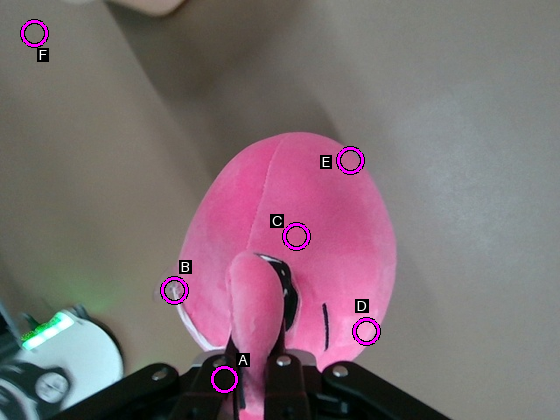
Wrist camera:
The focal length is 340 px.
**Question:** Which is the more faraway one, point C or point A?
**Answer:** point C

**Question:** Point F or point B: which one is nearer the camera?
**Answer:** point B

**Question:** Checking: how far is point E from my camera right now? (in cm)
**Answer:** 22.4 centimetres

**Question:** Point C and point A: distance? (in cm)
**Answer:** 9.1 centimetres

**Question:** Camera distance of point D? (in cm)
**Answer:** 19.6 centimetres

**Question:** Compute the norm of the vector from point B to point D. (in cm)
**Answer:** 11.6 centimetres

